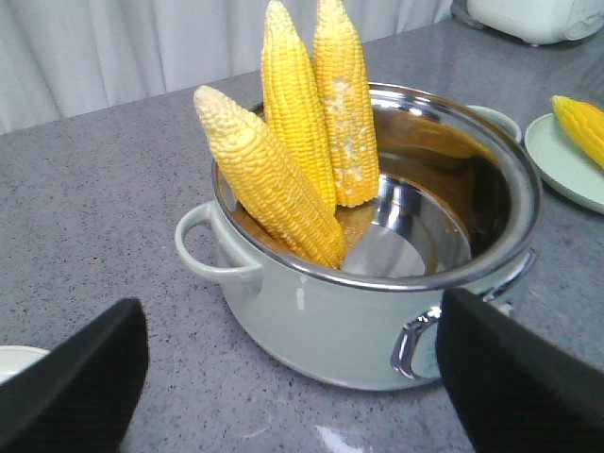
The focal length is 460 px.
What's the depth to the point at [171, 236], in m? 0.477m.
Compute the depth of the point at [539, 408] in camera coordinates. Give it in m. That's 0.078m.
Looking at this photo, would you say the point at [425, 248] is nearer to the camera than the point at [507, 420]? no
